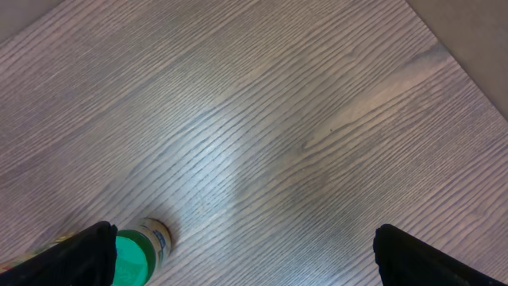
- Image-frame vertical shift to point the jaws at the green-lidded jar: Down.
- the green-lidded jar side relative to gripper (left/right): Left.
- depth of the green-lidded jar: 27.4 centimeters.
